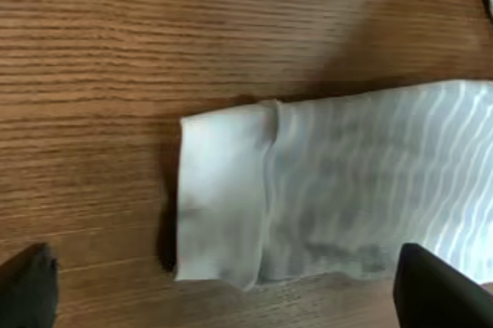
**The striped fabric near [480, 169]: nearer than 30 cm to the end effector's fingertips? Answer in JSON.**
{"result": true}

